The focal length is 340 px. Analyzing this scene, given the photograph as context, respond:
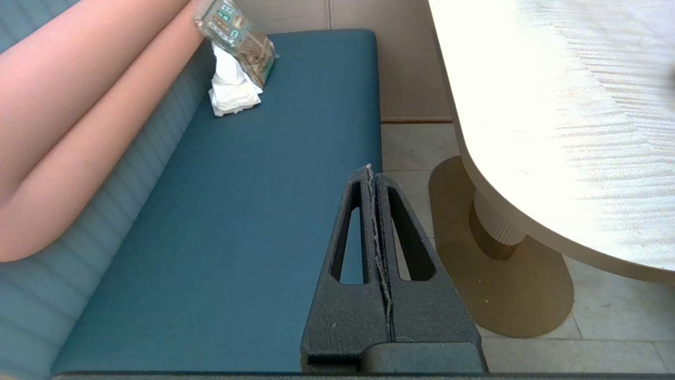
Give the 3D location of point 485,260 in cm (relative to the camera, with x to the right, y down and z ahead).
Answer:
(45.3, 20.7, 105.6)

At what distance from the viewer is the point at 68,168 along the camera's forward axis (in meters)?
0.522

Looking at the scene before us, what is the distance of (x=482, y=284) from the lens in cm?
101.1

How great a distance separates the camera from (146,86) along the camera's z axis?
69.5cm

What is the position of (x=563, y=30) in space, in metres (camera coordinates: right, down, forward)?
(0.355, -0.254, 0.540)

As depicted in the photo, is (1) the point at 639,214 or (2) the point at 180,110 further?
(2) the point at 180,110

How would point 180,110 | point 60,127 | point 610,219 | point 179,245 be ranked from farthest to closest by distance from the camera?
point 180,110, point 179,245, point 60,127, point 610,219

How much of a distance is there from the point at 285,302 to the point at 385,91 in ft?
3.843

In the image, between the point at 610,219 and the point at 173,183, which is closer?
the point at 610,219

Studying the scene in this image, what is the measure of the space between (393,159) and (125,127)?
980mm

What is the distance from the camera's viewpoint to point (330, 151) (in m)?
0.808

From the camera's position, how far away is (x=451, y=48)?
509mm

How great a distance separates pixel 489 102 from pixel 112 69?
0.626 metres

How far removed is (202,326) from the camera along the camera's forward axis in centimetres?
54.1

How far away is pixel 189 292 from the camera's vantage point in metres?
0.583

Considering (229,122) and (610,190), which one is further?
(229,122)

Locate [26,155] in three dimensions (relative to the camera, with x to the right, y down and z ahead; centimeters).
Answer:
(-42.3, -5.1, 47.1)

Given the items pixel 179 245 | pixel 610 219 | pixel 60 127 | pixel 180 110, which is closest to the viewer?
pixel 610 219

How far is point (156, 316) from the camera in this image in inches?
21.95

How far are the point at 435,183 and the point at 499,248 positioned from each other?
348 mm

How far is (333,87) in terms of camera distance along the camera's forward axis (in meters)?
0.991

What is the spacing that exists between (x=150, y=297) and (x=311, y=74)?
749mm
